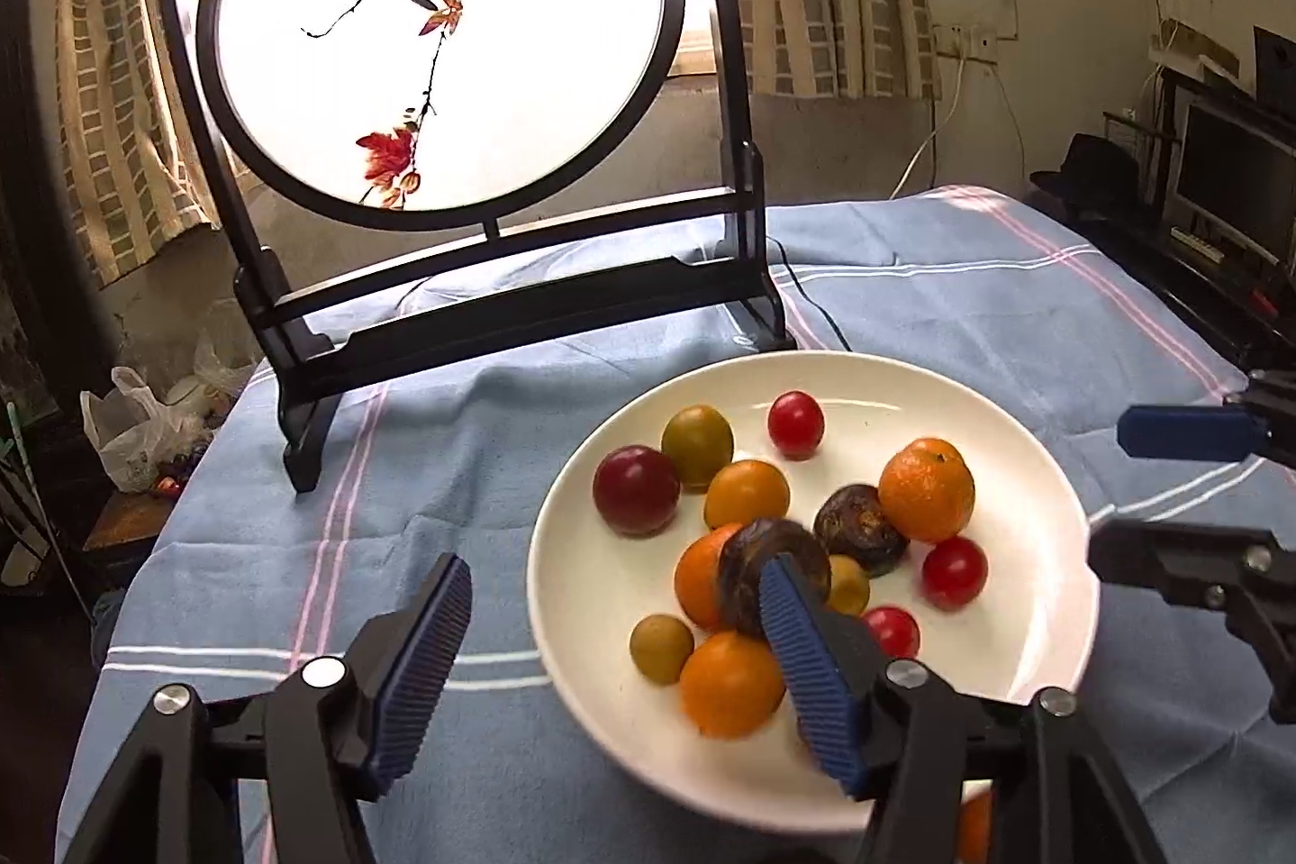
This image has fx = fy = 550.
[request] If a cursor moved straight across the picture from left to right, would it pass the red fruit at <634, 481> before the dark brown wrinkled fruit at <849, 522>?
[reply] Yes
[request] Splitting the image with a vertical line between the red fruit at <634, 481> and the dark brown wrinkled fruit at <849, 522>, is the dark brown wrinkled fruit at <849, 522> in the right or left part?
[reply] Right
